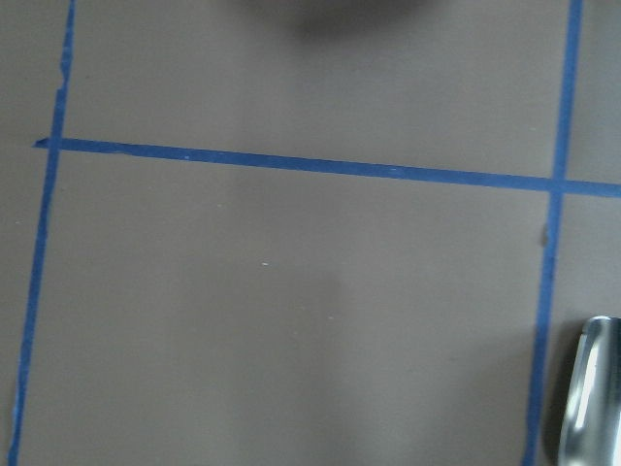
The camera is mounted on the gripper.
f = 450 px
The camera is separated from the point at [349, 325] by 35 cm.
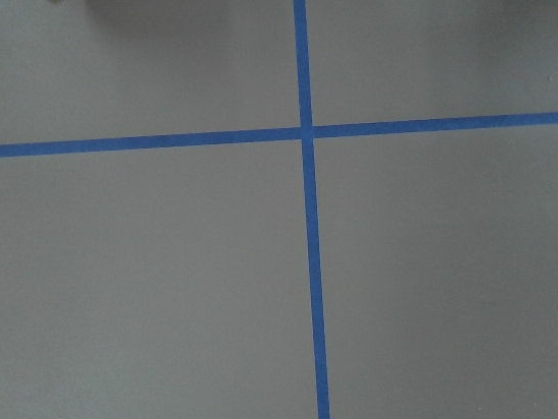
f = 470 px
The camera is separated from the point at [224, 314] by 39 cm.
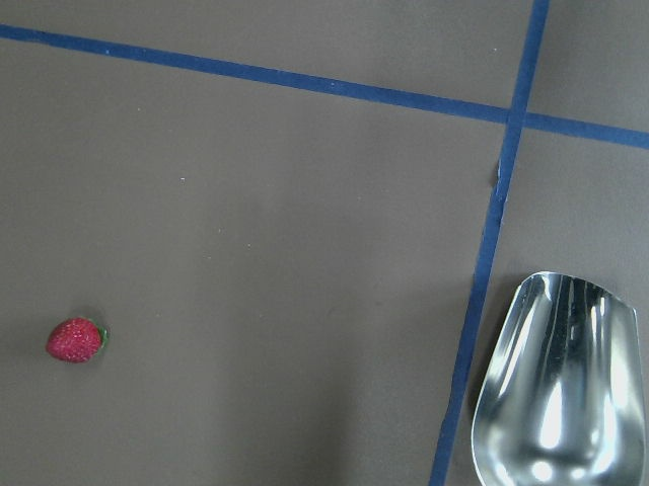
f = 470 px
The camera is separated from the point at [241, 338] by 33 cm.
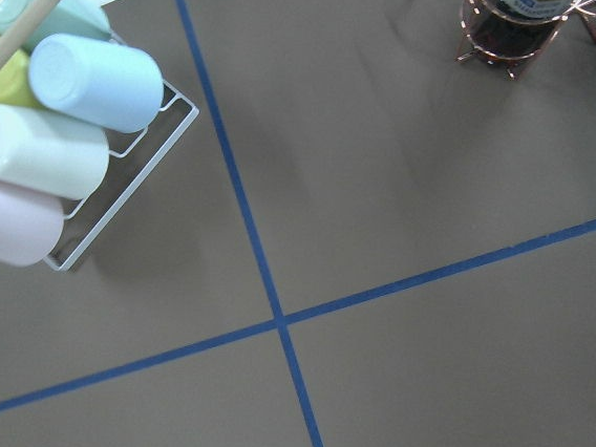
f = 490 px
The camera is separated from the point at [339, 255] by 48 cm.
